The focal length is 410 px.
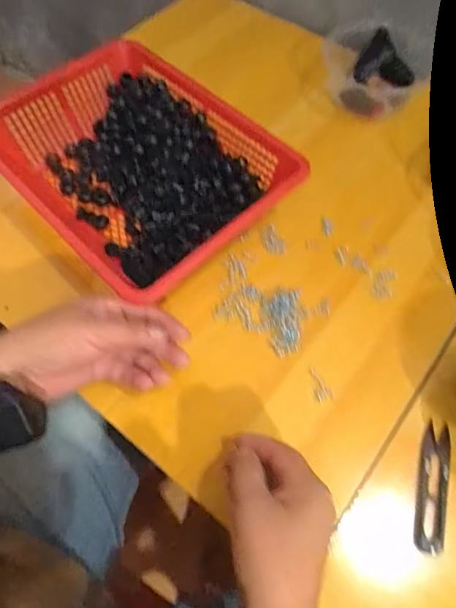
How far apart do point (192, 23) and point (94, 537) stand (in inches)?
26.51

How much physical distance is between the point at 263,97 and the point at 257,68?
2.05 inches

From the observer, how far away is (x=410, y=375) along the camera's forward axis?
14.81 inches

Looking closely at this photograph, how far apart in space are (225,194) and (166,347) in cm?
18.8

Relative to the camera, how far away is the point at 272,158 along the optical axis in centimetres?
42.1

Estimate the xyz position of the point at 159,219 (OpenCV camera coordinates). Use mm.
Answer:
(-74, -91, 443)

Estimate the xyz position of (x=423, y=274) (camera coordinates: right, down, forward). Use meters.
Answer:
(0.201, -0.030, 0.419)

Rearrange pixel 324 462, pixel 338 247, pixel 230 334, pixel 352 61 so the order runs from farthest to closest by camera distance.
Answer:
pixel 352 61, pixel 338 247, pixel 230 334, pixel 324 462

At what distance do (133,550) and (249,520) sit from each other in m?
0.271

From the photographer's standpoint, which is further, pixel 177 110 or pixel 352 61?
pixel 352 61

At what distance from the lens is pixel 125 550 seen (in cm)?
44.4

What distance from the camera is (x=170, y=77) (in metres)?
0.490

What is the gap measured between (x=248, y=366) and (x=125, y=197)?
0.239 m

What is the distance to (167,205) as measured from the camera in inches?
17.51

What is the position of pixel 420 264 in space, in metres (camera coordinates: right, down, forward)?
(0.201, -0.041, 0.426)

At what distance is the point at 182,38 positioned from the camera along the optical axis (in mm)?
600

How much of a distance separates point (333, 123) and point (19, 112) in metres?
0.368

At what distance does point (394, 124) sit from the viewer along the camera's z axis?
0.510 metres

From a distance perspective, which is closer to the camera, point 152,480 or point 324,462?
point 324,462

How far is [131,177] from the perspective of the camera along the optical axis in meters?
0.466

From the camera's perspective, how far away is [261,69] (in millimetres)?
669

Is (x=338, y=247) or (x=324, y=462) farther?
(x=338, y=247)

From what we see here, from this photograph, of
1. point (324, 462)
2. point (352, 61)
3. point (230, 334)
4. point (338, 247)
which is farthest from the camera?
point (352, 61)
